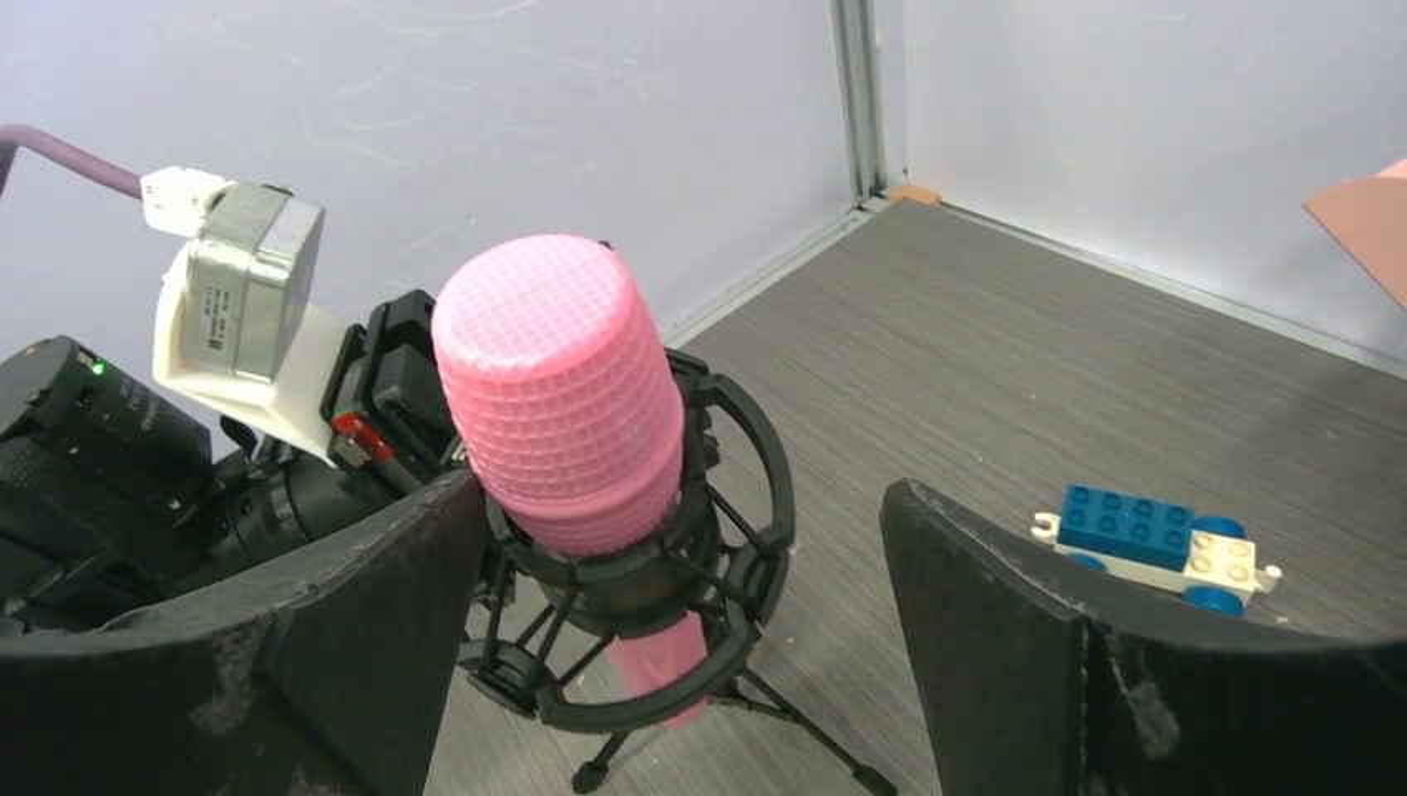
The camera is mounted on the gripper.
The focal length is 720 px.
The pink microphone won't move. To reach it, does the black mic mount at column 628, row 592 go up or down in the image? up
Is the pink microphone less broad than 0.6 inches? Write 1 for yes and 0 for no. 0
